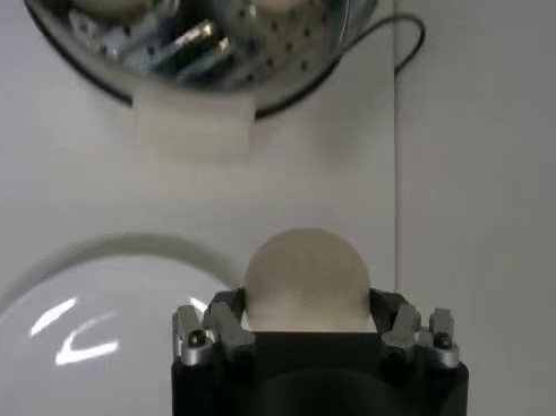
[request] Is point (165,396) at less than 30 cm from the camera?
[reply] no
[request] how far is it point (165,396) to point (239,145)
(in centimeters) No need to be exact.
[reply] approx. 31 cm
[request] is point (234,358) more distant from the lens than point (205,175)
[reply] no
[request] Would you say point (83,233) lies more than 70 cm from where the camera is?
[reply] no
